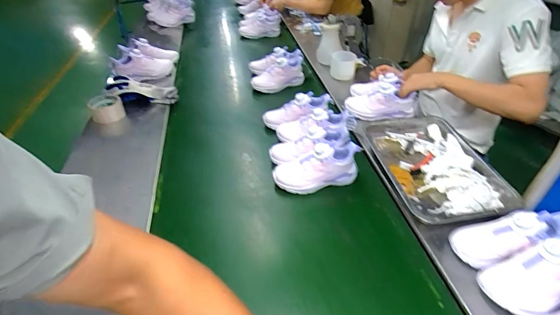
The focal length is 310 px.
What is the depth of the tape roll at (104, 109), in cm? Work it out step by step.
Opposite edges: (88, 109), (124, 109)
Physical span ≈ 12.2 cm
Span in the image = 124 - 88 = 36 px
Distance from the camera = focal length × physical span / span in the image = 310 × 12.2 / 36 = 105.1 cm
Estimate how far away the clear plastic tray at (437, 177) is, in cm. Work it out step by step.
Opposite edges: (361, 121), (522, 207)
Physical span ≈ 47.4 cm
Span in the image = √((522 - 361)² + (207 - 121)²) = 183 px
Distance from the camera = focal length × physical span / span in the image = 310 × 47.4 / 183 = 80.3 cm
